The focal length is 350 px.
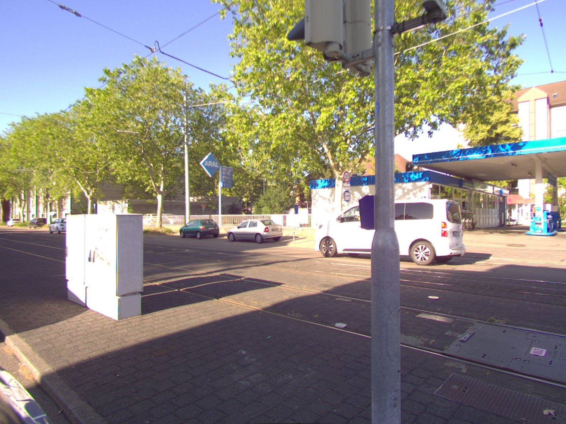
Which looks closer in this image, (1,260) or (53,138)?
(1,260)

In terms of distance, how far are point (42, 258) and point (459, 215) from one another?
1371 cm

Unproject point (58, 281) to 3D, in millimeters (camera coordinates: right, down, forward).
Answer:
(-4895, 1469, 7827)

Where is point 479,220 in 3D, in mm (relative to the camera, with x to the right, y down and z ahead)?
(5356, 228, 9469)

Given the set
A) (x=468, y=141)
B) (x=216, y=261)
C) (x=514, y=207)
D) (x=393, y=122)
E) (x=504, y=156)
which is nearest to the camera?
(x=393, y=122)

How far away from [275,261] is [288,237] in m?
13.7

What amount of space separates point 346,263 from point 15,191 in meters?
76.7

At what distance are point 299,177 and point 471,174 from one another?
107ft

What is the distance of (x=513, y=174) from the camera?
28.9 m

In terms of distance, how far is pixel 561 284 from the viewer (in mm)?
6649

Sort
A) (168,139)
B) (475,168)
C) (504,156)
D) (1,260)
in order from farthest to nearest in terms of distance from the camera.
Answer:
(168,139), (475,168), (504,156), (1,260)

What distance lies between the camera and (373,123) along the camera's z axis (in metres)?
1.87

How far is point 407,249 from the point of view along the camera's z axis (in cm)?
1017

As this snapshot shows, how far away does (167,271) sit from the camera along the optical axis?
9137 mm

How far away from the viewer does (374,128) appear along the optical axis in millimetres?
1873

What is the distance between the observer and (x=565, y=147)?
1761 centimetres

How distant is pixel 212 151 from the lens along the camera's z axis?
3547 cm

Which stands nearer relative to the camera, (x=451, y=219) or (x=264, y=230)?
(x=451, y=219)

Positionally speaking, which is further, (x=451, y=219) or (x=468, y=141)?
(x=468, y=141)

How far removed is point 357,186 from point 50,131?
115ft

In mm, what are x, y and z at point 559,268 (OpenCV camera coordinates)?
(7758, 1531, 9736)

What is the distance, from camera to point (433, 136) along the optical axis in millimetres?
20405

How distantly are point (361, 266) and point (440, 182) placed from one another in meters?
17.2
